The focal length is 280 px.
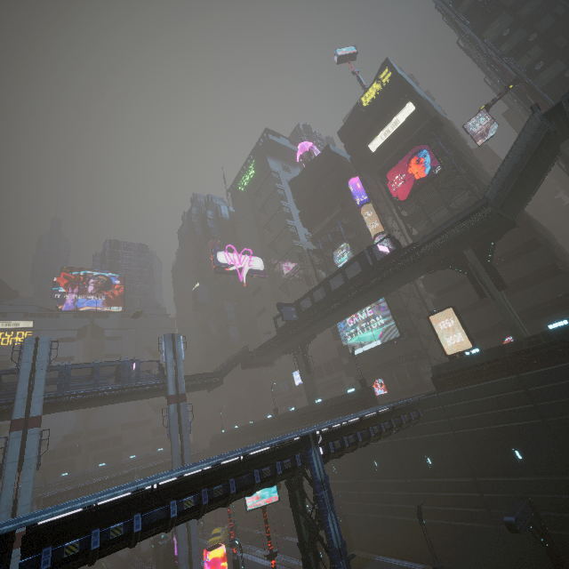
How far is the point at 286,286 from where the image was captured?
66250 millimetres

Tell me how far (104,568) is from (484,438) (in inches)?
2429

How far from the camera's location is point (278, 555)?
105 feet

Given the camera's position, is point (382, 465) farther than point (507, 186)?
Yes

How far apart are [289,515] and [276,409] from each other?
1315 cm

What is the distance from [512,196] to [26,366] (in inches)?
1853

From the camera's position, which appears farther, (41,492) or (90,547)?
(41,492)

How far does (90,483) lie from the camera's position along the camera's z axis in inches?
1924

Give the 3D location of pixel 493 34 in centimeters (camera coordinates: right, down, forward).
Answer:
(2277, -2722, 3094)

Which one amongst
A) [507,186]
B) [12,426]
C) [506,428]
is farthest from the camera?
[12,426]

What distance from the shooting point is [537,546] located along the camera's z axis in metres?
18.1

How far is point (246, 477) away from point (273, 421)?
99.2 feet

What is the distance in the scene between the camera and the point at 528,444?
61.8 ft

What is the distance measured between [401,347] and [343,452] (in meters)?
22.9

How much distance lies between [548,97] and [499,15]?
12092mm

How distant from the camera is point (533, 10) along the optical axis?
29453 millimetres

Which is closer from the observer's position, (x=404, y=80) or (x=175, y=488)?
(x=175, y=488)

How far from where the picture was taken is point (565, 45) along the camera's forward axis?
89.5ft

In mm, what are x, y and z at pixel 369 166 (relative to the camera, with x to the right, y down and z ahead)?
(13915, -19306, 46625)

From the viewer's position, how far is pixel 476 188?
108ft

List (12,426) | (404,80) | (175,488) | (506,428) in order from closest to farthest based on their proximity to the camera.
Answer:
(175,488) < (506,428) < (12,426) < (404,80)

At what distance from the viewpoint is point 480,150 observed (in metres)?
73.0

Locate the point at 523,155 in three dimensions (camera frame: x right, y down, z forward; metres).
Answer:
(17.57, -9.52, 20.94)
